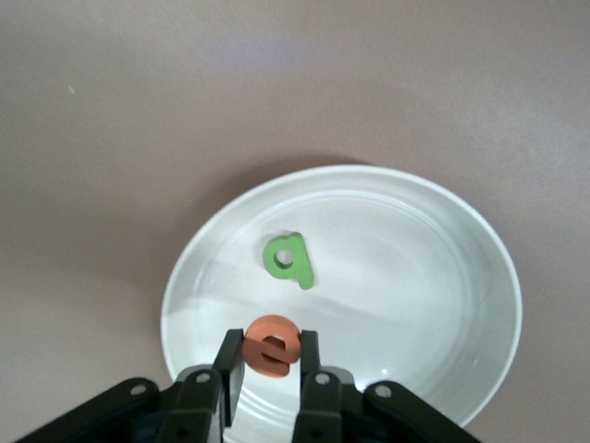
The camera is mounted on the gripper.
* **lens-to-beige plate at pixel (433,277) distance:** 204 millimetres
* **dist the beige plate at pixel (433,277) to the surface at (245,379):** 133 millimetres
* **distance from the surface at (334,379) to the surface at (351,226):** 94 millimetres
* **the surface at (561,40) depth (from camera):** 173 millimetres
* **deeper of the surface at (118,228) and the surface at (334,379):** the surface at (118,228)
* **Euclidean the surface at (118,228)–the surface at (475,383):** 229 millimetres
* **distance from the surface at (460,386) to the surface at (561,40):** 198 millimetres
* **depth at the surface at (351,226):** 195 millimetres
